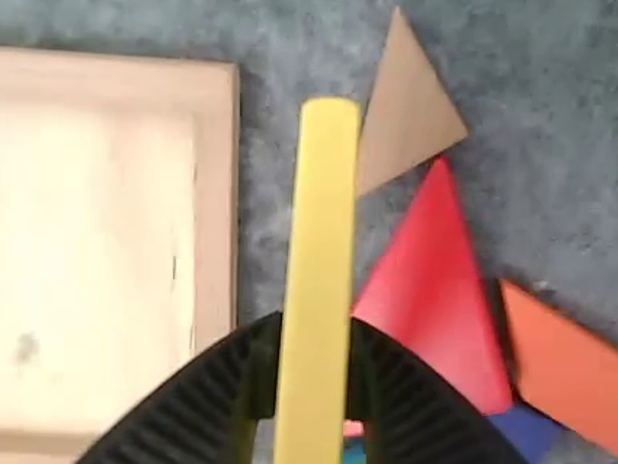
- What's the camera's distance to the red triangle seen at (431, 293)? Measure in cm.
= 17.2
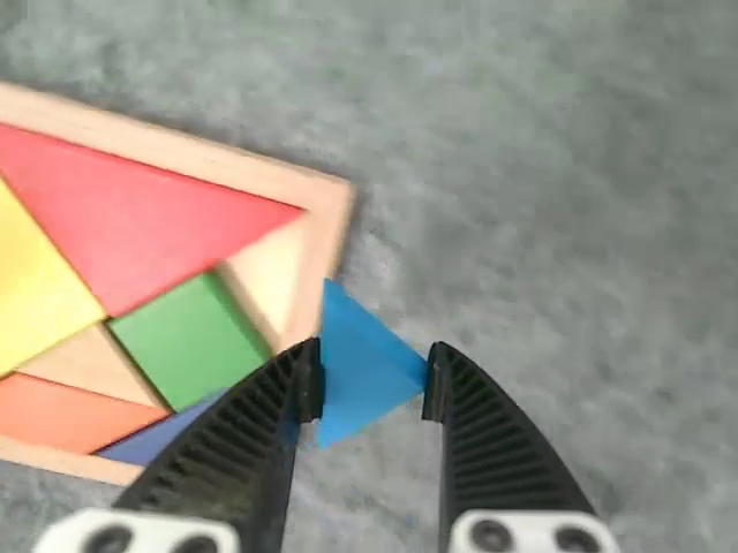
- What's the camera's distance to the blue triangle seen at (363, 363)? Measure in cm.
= 12.0
